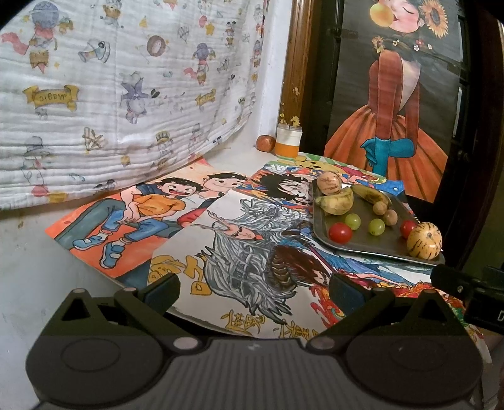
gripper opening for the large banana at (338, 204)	3.6cm
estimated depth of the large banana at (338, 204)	35.8cm
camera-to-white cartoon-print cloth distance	23.4cm
